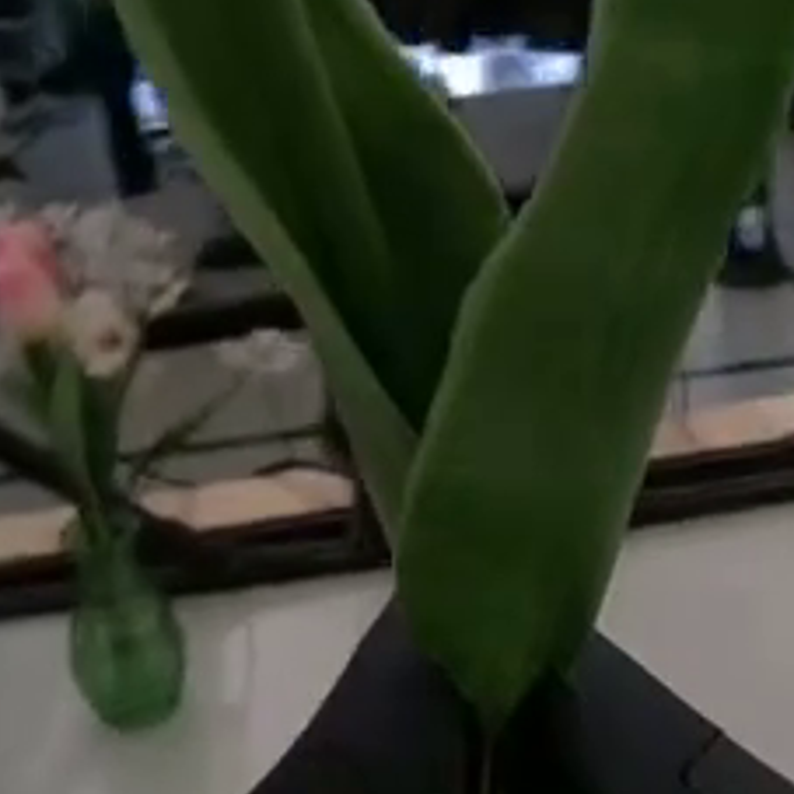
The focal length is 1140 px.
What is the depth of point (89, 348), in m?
0.52
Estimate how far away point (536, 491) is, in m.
0.09
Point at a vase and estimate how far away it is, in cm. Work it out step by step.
Pixel: (127, 634)
Endpoints: (127, 533), (127, 729)
Size in the image = 729 - 533 = 196 px
True size ≈ 12.8 cm
Depth = focal length · true size / size in the image = 1140 · 12.8 / 196 = 74.4 cm
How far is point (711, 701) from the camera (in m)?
0.68
